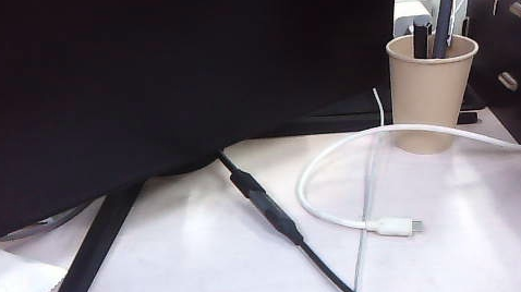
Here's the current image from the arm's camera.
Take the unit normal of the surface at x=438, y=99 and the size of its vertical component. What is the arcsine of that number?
about 7°
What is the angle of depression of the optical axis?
about 28°
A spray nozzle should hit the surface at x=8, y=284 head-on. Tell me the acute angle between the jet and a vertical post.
about 1°
